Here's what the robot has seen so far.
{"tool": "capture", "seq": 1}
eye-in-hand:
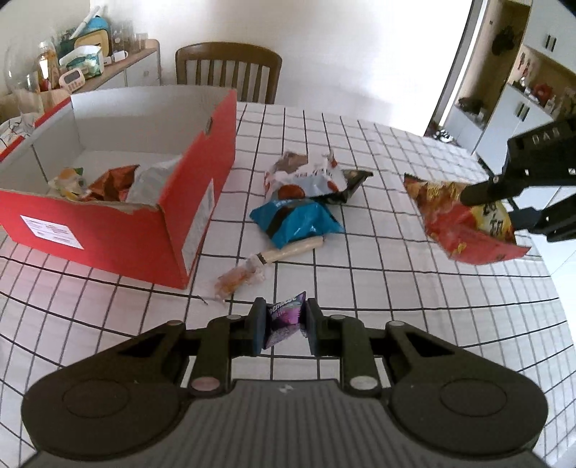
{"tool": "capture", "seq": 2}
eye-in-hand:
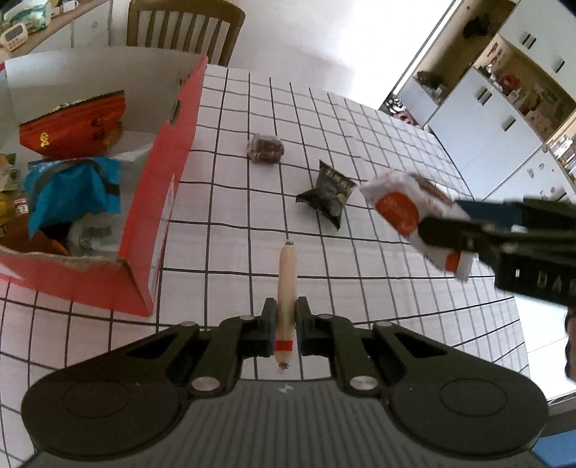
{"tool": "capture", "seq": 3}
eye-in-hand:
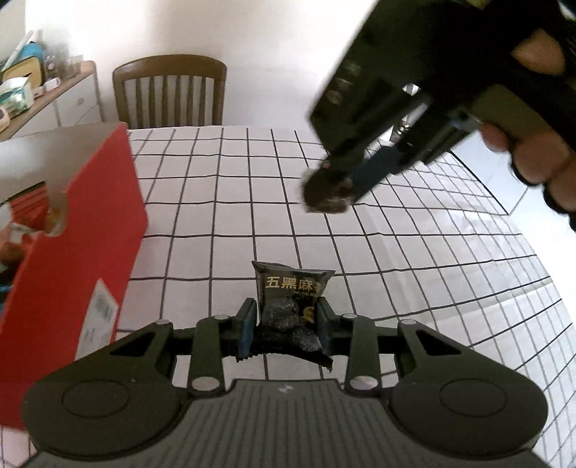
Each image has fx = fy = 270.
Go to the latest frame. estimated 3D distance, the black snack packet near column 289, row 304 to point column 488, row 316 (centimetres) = 22.7
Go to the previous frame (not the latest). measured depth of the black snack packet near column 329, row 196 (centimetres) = 26.5
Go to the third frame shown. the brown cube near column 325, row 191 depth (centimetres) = 15.8
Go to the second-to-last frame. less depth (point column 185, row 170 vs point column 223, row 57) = point column 185, row 170
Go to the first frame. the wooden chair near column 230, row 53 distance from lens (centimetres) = 83.2
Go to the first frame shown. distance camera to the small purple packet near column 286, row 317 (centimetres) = 12.5
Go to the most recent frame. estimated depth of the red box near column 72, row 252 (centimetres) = 11.2
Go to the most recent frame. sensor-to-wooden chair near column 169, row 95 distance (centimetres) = 80.3
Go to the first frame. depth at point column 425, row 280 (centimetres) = 26.6
